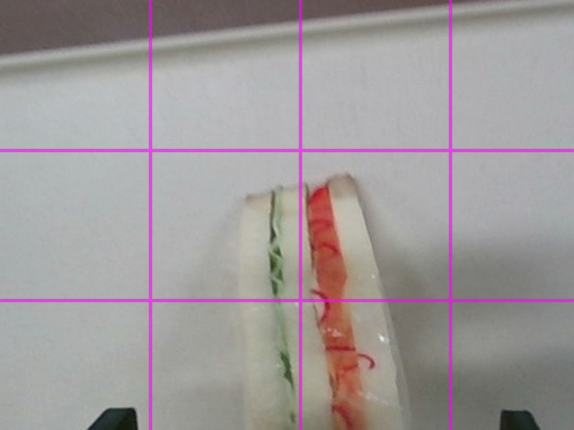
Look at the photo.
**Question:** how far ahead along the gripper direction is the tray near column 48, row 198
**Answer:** 10.0 centimetres or so.

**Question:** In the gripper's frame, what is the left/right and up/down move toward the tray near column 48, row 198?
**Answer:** Move 12.1 centimetres to the left and 4.7 centimetres up to align with the tray near column 48, row 198.

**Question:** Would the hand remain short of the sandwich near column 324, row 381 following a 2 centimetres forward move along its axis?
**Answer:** Yes.

